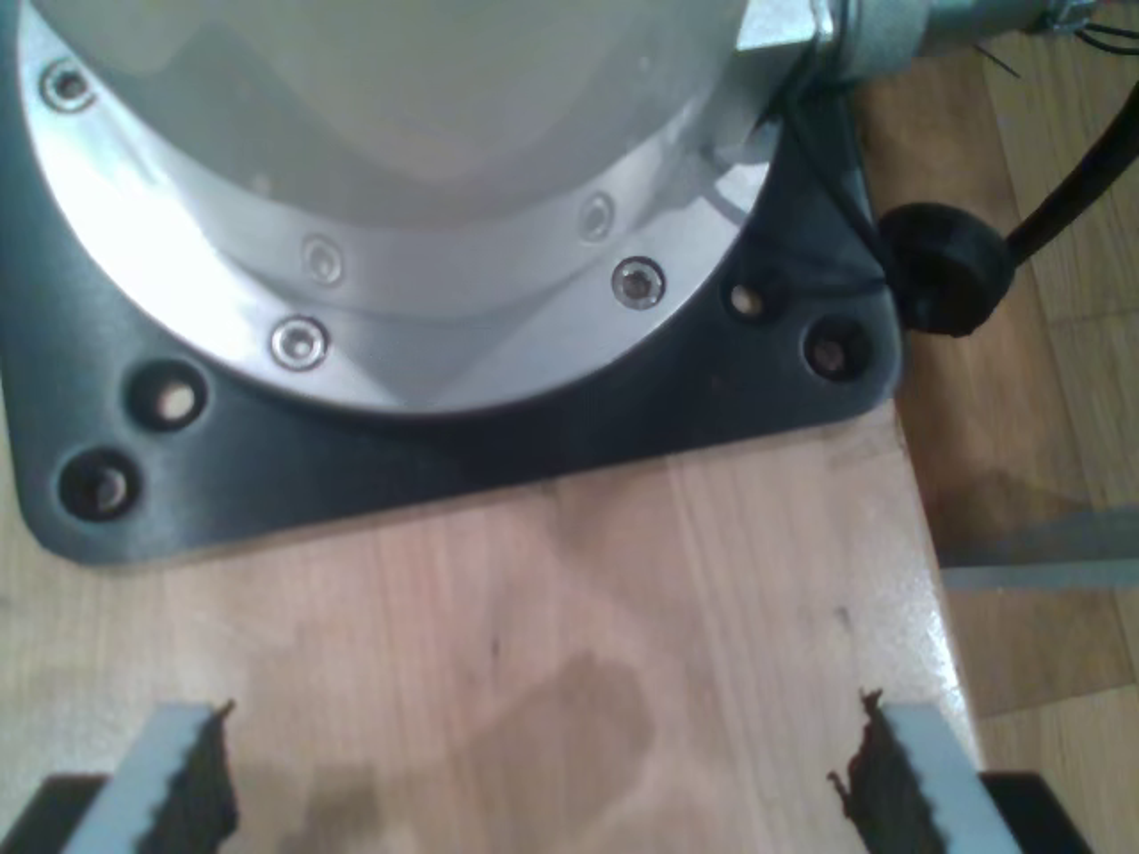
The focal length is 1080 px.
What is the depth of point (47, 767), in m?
0.171
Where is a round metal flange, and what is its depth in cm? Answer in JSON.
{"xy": [239, 285], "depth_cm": 13.5}
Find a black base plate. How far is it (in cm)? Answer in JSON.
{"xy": [262, 463], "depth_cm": 17.6}
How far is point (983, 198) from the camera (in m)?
1.124
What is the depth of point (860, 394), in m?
0.189
